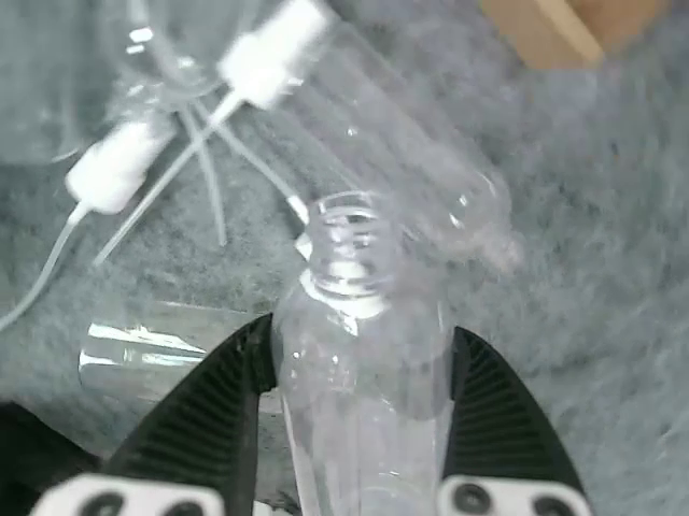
Find which of pixel (606, 449) and pixel (576, 127) lies farther from the camera.
Pixel (606, 449)
Pixel (179, 333) or pixel (446, 350): which one is farther away from the camera?
Pixel (179, 333)
Distance of pixel (257, 200) from camera < 110 millimeters? Write 1 for yes and 0 for no.
0
Guess how far pixel (424, 192) is from the lens. In millimeters, please.
214 millimeters
For this image, determine the depth of pixel (32, 60). In millimeters, please.
192 millimeters
